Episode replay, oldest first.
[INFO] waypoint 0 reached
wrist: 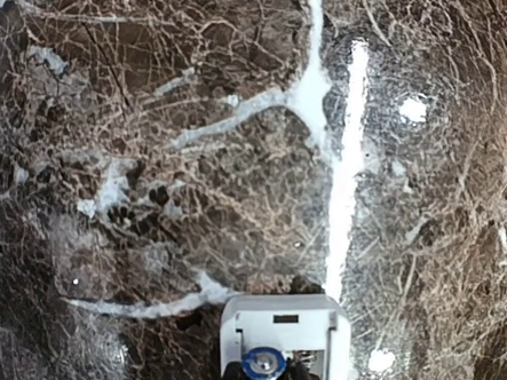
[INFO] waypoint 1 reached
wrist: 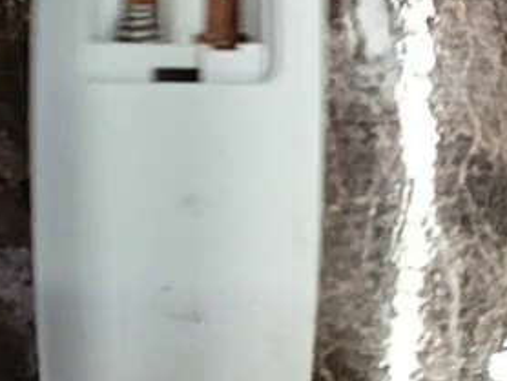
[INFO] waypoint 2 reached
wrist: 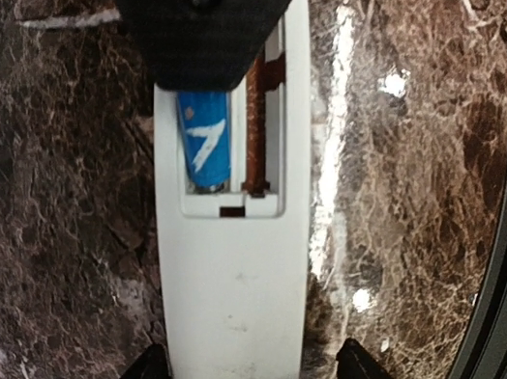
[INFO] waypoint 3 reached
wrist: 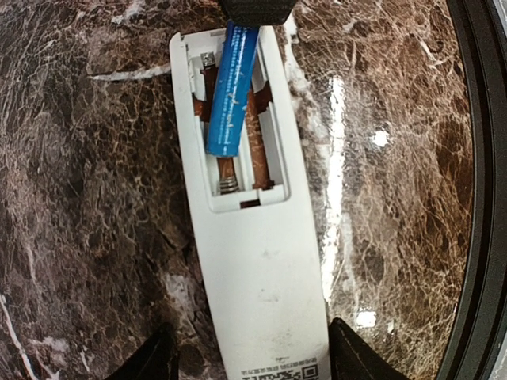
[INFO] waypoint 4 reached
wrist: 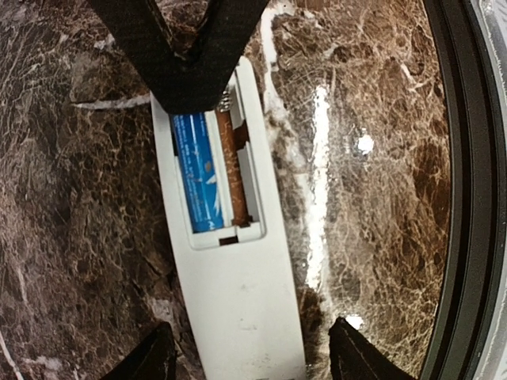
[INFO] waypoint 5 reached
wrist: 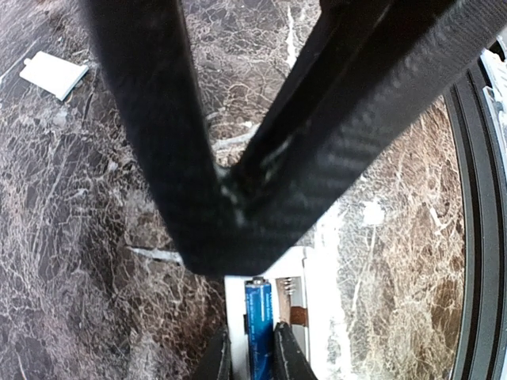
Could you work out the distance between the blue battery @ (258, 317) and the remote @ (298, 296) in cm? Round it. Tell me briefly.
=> Just about 2 centimetres.
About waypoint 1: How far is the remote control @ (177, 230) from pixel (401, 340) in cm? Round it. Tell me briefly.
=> Just about 5 centimetres.
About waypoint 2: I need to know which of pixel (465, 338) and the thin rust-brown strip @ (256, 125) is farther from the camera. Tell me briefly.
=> Looks like pixel (465, 338).
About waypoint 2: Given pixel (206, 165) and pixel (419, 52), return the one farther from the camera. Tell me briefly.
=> That's pixel (419, 52).
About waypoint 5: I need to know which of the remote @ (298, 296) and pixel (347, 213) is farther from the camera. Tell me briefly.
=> Probably pixel (347, 213).
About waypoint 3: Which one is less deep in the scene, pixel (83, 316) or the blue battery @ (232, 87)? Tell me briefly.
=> Should be the blue battery @ (232, 87).
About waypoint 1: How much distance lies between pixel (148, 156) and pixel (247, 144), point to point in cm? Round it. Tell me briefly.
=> My estimate is 1 centimetre.
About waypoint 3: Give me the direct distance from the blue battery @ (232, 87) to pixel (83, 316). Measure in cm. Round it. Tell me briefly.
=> I'd say 11 centimetres.
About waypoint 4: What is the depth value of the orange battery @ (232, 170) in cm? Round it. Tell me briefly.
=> It's about 9 centimetres away.
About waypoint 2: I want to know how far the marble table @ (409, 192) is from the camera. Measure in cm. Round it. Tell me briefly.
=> 10 centimetres or so.
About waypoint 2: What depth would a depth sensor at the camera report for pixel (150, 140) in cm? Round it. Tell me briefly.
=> Around 9 centimetres.
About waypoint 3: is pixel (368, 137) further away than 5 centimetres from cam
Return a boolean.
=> true
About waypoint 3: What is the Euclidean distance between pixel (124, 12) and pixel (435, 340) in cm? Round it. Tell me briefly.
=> Around 22 centimetres, point to point.
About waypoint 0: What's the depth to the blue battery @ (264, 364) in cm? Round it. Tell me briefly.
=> About 9 centimetres.
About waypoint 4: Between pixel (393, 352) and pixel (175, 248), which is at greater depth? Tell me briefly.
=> Looks like pixel (393, 352).
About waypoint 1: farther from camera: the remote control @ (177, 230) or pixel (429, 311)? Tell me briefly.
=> Farther: pixel (429, 311)
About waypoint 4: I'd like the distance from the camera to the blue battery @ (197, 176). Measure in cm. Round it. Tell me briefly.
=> 8 centimetres or so.
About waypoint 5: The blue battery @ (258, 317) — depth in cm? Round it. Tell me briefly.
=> It's about 9 centimetres away.
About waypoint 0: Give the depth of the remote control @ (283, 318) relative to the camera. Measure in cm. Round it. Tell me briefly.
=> It's roughly 10 centimetres from the lens.
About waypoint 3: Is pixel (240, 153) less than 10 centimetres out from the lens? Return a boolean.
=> true
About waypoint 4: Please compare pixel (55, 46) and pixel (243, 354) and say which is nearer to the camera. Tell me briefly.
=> Pretty sure it's pixel (243, 354).
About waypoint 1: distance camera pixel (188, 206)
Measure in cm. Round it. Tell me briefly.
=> Estimated at 7 centimetres.
